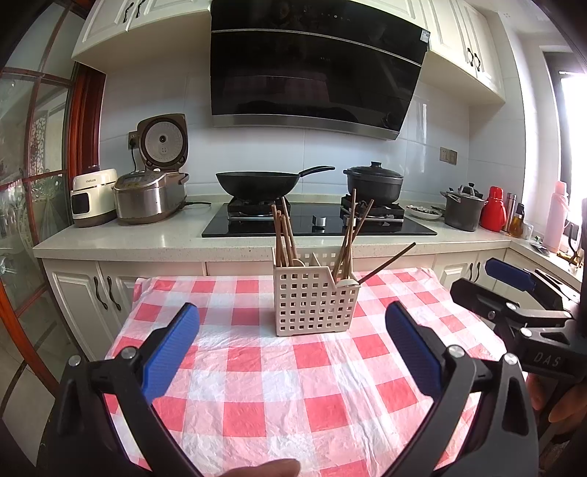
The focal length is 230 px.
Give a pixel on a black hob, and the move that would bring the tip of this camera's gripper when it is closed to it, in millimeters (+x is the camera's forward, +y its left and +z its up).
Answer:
(316, 224), offset (550, -71, 87)

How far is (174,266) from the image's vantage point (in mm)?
554

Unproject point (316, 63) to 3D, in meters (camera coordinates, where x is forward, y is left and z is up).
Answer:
(0.700, -0.097, 0.713)

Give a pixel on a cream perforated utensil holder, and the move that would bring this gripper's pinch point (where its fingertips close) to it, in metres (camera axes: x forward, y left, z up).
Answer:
[314, 303], offset (0.243, -0.038, -0.069)

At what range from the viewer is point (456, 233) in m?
0.76

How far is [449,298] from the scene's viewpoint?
495mm

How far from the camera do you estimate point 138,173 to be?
655 millimetres

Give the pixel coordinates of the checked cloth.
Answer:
(257,396)

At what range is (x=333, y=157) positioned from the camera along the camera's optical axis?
42.84 inches

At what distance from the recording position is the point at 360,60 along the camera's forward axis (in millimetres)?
686

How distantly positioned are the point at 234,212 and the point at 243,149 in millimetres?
440

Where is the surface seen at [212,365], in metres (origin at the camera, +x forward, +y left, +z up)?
(0.314, 0.131, -0.202)

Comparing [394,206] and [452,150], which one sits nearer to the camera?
[394,206]

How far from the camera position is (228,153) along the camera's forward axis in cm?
100.7

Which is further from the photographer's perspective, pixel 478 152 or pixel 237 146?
pixel 478 152

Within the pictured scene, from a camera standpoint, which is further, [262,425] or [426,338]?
[262,425]

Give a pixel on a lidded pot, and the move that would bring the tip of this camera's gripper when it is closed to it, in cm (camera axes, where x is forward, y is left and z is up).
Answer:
[374, 182], offset (63.9, -29.9, 25.1)

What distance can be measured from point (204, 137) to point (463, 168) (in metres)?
1.66

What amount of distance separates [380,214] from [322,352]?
2.060ft

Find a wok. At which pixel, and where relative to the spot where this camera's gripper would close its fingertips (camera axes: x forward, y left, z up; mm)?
[259,184], offset (564, 105, 216)

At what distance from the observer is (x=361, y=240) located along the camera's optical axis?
627mm

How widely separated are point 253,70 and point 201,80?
1.137 ft
